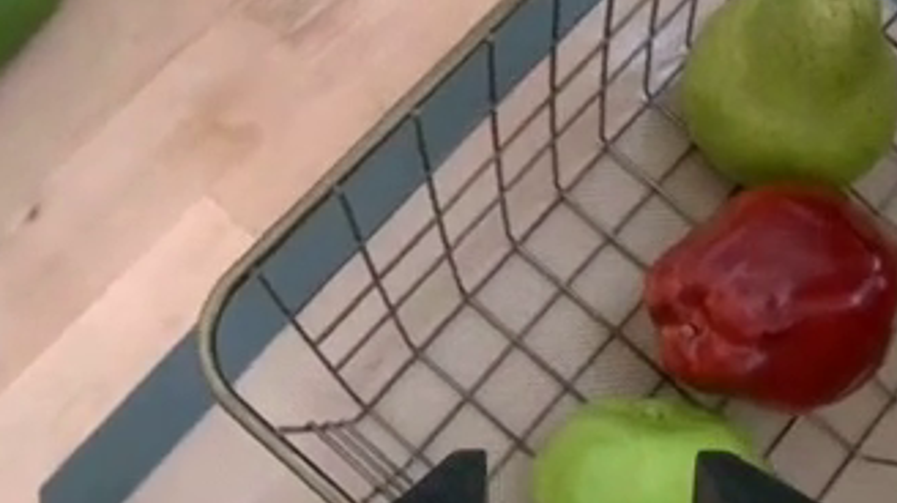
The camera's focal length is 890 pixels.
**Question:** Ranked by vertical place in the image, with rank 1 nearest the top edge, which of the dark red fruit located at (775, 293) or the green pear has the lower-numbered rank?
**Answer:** The green pear

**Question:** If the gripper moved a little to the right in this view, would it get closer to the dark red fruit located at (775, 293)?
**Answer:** Yes

